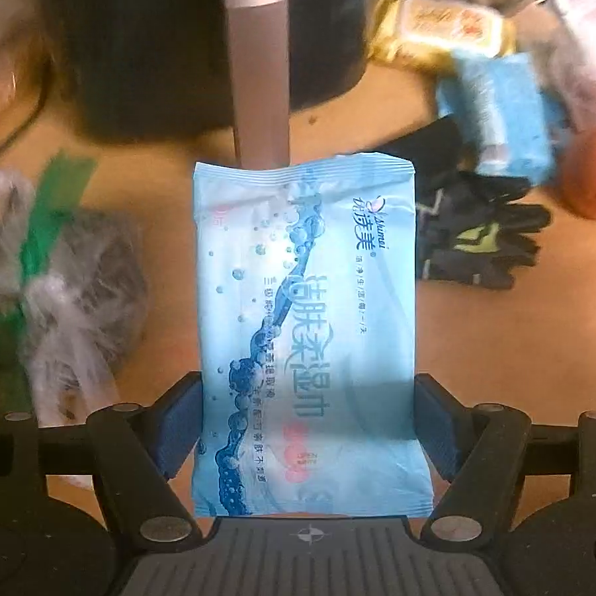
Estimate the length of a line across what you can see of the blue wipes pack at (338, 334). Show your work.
Actual size: about 6.1 cm
Edge pixels: (199, 334), (414, 335)
Apparent size = sqrt((414 - 199)^2 + (335 - 334)^2) = 215 px
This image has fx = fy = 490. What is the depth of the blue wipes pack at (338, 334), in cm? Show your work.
Distance from the camera = focal length * actual size / apparent size = 490 * 6.1 / 215 = 13.9 cm
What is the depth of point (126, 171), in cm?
32.5
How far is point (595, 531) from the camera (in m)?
0.051
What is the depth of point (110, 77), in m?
0.271
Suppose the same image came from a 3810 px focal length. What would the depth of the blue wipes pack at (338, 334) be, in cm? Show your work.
Distance from the camera = focal length * actual size / apparent size = 3810 * 6.1 / 215 = 108.1 cm
